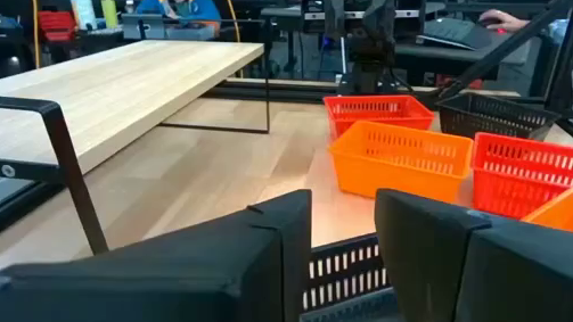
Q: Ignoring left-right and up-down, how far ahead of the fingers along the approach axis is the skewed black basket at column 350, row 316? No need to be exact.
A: Around 12 cm
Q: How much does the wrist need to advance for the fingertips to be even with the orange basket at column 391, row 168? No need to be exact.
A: Around 28 cm
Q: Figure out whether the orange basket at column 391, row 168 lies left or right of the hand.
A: Right
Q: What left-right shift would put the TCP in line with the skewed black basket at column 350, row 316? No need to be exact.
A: Right: 2 cm
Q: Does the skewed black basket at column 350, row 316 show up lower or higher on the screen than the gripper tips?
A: Lower
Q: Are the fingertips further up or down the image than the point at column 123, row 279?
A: Up
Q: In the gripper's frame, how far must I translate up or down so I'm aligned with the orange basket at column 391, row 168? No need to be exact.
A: Down: 11 cm
